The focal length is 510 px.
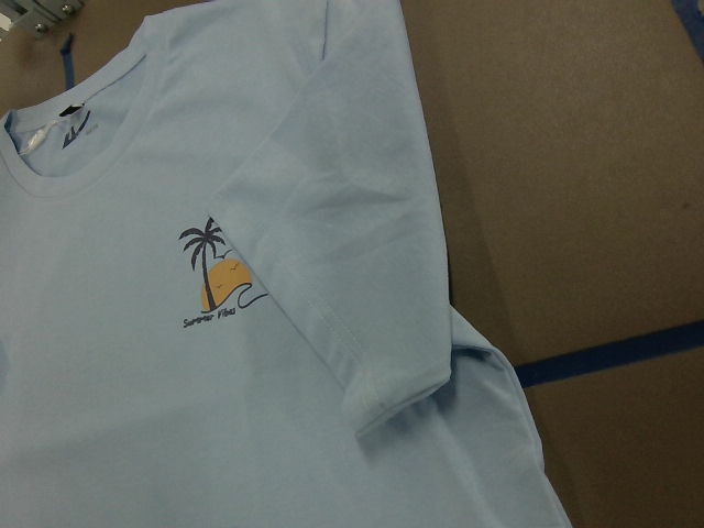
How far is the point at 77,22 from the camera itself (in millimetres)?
432

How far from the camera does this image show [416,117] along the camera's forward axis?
0.268m

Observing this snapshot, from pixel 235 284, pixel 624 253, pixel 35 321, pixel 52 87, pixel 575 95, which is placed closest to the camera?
pixel 624 253

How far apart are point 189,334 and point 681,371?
255 mm

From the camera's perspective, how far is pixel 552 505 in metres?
0.209

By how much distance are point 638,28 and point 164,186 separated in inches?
11.47

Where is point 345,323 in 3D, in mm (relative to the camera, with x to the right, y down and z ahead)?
(-4, 32, 262)

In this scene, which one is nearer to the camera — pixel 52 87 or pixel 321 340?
pixel 321 340

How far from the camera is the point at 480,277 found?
24.5 centimetres

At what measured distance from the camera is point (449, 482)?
0.751ft

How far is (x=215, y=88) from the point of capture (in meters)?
0.348

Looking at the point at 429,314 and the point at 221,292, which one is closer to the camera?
the point at 429,314

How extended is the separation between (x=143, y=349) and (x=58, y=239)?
0.129 m

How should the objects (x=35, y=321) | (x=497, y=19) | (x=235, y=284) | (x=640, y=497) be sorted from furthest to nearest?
(x=35, y=321) → (x=235, y=284) → (x=497, y=19) → (x=640, y=497)

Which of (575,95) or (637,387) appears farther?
(575,95)

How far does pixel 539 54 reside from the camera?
0.257 meters

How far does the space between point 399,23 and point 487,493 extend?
0.825ft

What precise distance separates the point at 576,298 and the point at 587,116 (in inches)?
3.45

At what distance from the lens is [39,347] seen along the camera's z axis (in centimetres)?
36.5

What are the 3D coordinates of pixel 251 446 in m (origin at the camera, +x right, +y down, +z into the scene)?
(-0.055, 0.100, 0.276)

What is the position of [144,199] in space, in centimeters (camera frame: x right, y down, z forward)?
(-14.5, -4.4, 35.3)

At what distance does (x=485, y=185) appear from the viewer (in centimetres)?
25.4

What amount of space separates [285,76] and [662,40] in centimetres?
20.7
